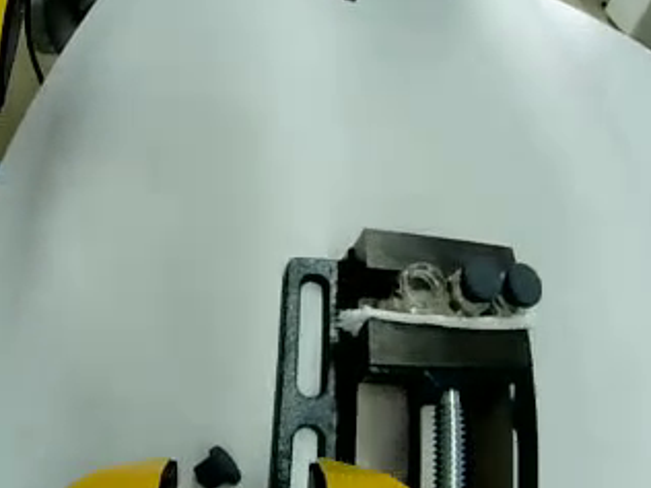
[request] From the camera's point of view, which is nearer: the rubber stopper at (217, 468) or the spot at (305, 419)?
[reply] rubber stopper at (217, 468)
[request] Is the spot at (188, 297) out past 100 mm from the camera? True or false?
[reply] true
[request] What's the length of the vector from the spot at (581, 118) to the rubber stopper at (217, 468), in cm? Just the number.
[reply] 42.7
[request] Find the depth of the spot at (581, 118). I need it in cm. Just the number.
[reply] 37.0
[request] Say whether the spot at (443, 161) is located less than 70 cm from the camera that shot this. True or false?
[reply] true
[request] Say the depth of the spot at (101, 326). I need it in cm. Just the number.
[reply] 18.4
